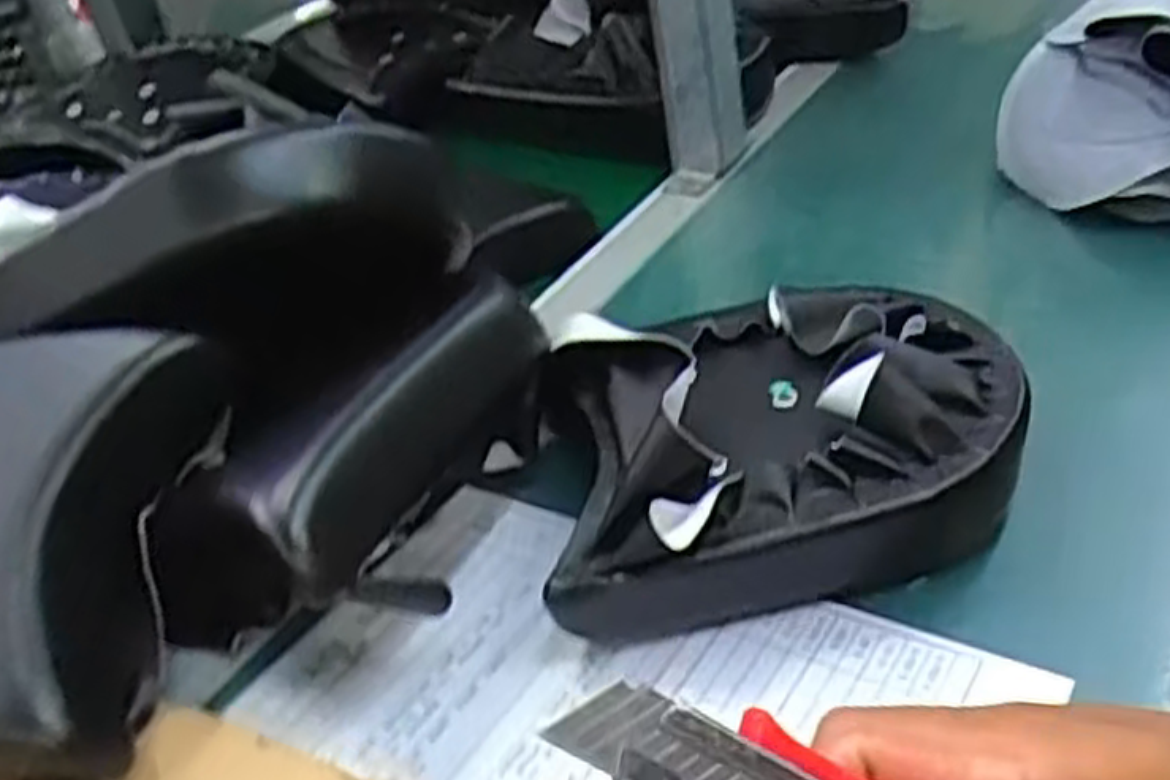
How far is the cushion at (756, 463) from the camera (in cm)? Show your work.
Endpoints: (553, 430), (1021, 362)
Physical span ~ 21.1 cm
Apparent span = sqrt((1021 - 553)**2 + (430 - 362)**2) = 473 px
Focal length ~ 1190 px
Depth = focal length * physical span / apparent span = 1190 * 21.1 / 473 = 53.1 cm
